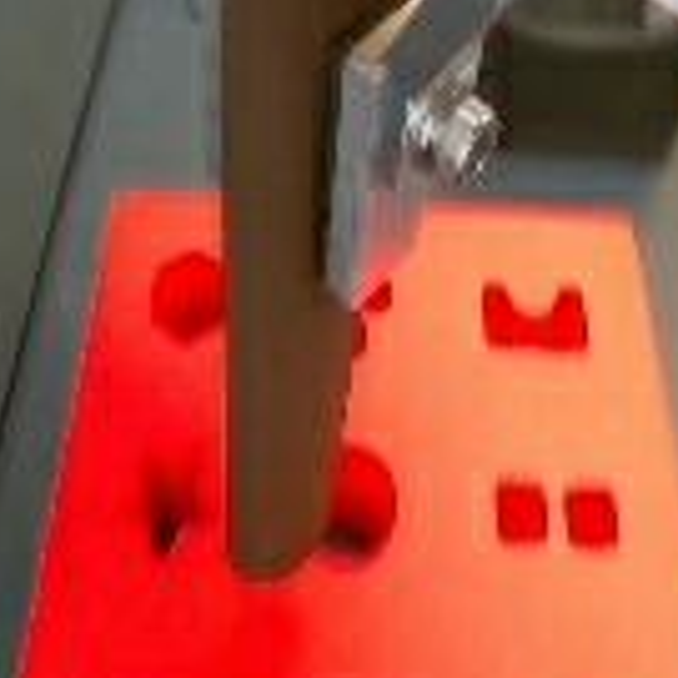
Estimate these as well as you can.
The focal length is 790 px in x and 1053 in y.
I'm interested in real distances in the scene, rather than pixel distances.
Measure point (263, 394) to point (444, 97), straight line.
0.075 metres
Estimate depth: point (444, 97).
0.117 metres
Which object, point (263, 394) or point (544, 47), has more distance to the camera?
Point (544, 47)
Who's farther from the camera here, point (318, 153) or point (97, 168)?
Point (97, 168)
Tell me the distance from the viewpoint to point (384, 238).
0.141 metres
Give the 3D distance separating point (384, 238) and point (318, 153).
0.016 metres
What is the direct line distance between point (163, 565) and point (544, 47)?
0.266 metres
Is distance camera to point (163, 565) smaller than 0.14 metres? Write 1 for yes and 0 for no.
0
